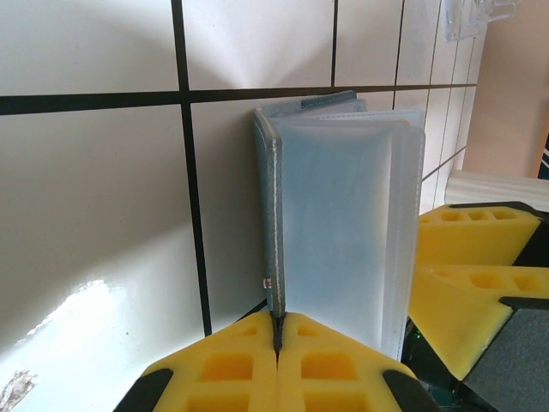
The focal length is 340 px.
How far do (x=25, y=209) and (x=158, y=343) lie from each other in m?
0.066

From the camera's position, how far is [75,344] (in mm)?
96

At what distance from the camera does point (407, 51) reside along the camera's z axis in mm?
264

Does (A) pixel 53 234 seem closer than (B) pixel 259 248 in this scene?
Yes

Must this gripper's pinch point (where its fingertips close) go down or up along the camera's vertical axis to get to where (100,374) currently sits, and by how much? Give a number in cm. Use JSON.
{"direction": "down", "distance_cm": 1.8}

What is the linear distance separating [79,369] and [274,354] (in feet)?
0.219

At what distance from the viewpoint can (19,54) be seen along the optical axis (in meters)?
0.073

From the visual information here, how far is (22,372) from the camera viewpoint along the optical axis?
87 millimetres

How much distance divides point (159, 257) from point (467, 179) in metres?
0.508

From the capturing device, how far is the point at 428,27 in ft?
0.962

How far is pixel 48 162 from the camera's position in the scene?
0.269 feet

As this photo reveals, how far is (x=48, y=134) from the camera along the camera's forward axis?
0.081m

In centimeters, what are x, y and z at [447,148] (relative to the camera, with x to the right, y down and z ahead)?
(23.7, -8.1, 45.8)

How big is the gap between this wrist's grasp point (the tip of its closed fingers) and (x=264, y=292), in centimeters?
7.7

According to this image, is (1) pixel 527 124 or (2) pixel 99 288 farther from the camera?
(1) pixel 527 124

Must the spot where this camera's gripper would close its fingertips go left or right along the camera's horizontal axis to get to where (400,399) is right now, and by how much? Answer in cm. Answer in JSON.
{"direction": "right", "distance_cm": 1.9}

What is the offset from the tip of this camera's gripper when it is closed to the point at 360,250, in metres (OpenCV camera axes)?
(0.030, -0.019, 0.028)

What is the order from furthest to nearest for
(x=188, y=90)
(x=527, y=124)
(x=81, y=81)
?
(x=527, y=124) → (x=188, y=90) → (x=81, y=81)

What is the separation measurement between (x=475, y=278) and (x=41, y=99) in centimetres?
14.8

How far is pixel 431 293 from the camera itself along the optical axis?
5.02 inches

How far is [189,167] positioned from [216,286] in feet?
0.171

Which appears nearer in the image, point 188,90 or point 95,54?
point 95,54

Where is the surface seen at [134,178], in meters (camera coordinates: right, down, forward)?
(-0.041, -0.009, 0.101)

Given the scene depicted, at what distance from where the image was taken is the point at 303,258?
136 millimetres

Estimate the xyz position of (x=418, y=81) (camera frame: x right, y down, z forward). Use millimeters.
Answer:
(130, -113, 301)

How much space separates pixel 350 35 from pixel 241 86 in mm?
94

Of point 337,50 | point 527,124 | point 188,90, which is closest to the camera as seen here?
point 188,90
